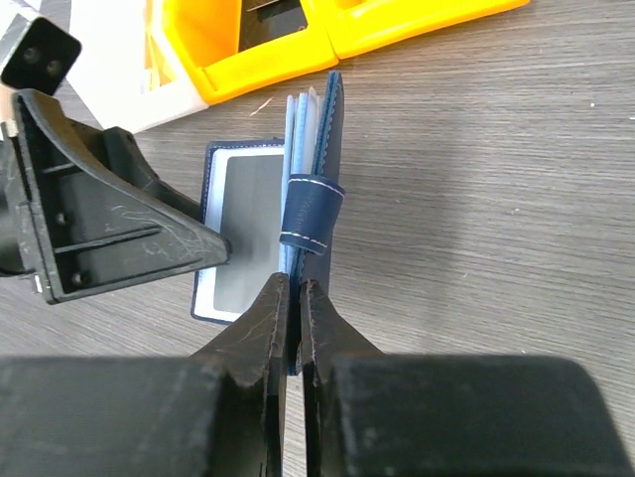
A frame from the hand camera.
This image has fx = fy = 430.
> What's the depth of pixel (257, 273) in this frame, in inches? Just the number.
8.7
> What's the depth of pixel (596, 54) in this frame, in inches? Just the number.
9.8
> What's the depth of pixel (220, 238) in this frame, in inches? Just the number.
8.1
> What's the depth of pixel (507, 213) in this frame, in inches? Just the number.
10.2
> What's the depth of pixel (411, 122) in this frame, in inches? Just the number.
11.7
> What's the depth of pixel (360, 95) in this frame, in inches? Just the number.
12.5
